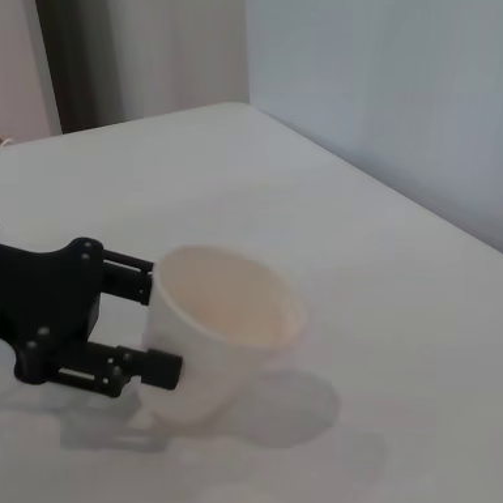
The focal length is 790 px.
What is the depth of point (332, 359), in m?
0.49
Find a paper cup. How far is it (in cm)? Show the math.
Location: (224, 314)
Edge pixels: (212, 413), (235, 252)
Size in pixels = sqrt((235 - 212)^2 + (413 - 252)^2) = 163 px
Physical size ≈ 9.0 cm
Distance from the camera = focal length * physical size / size in pixels = 790 * 9.0 / 163 = 43.6 cm
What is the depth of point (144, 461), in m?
0.42
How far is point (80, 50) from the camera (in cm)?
190.0
